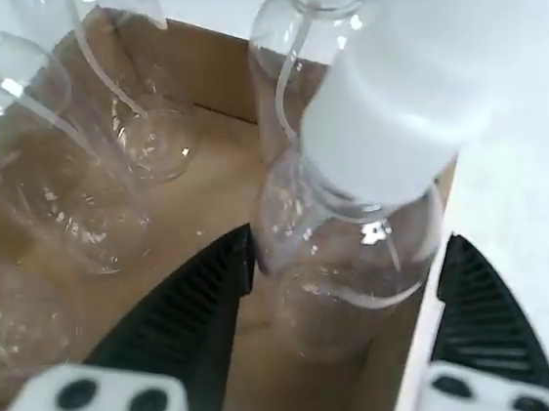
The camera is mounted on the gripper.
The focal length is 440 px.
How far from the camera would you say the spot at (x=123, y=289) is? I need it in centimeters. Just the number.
18.5
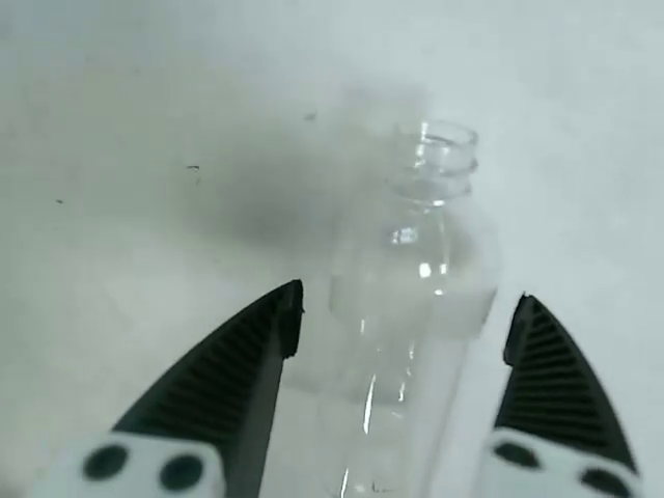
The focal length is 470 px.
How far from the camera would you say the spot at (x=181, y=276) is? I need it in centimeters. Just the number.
15.2
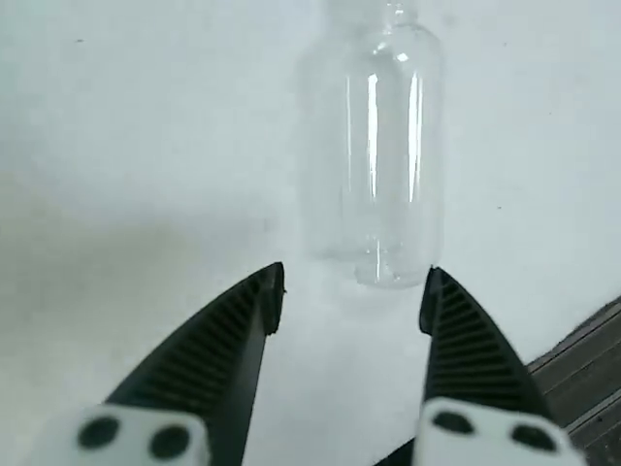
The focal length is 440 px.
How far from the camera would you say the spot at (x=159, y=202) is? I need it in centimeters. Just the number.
19.1
